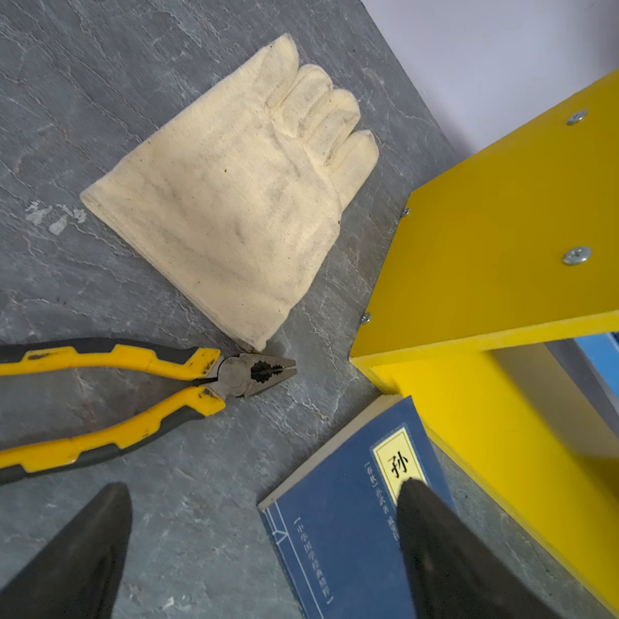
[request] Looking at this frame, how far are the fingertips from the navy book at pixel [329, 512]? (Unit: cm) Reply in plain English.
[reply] Measured from the fingertips, the navy book at pixel [329, 512] is 14.3 cm away.
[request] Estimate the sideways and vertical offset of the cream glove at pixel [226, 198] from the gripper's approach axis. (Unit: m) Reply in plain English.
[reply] The in-plane displacement from the gripper axis to the cream glove at pixel [226, 198] amounts to 0.018 m to the left and 0.043 m up.
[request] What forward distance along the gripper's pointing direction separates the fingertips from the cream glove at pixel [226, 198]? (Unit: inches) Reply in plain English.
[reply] The axial distance from the jaws to the cream glove at pixel [226, 198] is 7.0 in.
